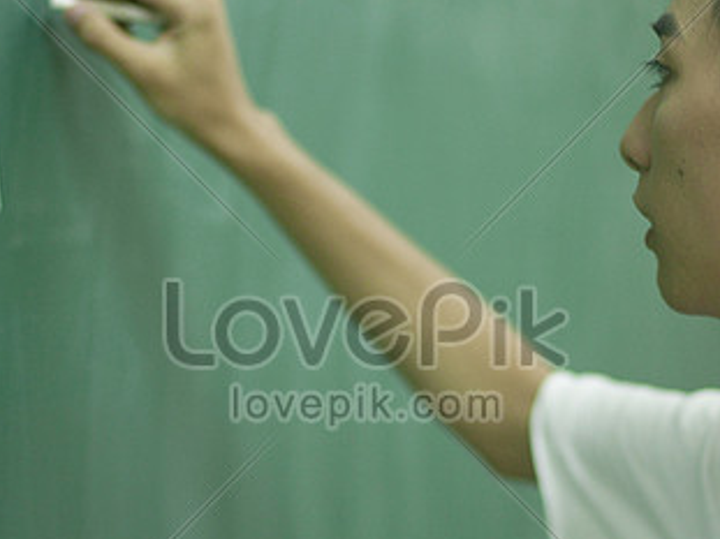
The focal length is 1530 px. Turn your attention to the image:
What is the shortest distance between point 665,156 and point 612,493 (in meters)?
0.34

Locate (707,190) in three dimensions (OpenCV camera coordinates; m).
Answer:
(0.23, -0.05, 1.01)

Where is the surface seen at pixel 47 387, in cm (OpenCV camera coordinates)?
(-22, 8, 109)

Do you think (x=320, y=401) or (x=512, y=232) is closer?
(x=320, y=401)

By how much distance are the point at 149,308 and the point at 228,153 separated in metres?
0.14

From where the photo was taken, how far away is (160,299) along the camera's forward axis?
119cm

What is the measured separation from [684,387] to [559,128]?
479 mm

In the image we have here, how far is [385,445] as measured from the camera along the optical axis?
57.2 inches

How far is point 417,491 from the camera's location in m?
1.50

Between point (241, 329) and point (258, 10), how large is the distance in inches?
10.5

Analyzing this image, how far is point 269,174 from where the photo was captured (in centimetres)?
122

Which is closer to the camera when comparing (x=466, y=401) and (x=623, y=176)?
(x=466, y=401)

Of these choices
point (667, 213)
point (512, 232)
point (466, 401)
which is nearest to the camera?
point (667, 213)

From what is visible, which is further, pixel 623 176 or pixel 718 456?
pixel 623 176

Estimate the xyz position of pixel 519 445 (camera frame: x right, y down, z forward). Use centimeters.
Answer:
(14, 15, 131)

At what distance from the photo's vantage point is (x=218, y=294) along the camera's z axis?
1.25 m

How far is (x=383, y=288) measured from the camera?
1258 millimetres

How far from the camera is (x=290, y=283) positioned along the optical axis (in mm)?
1309

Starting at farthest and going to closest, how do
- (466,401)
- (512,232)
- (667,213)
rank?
(512,232)
(466,401)
(667,213)

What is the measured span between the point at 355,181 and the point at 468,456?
0.33 meters

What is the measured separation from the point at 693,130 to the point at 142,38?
1.41 feet

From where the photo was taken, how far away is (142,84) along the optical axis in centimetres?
115

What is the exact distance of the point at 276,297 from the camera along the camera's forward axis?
130cm
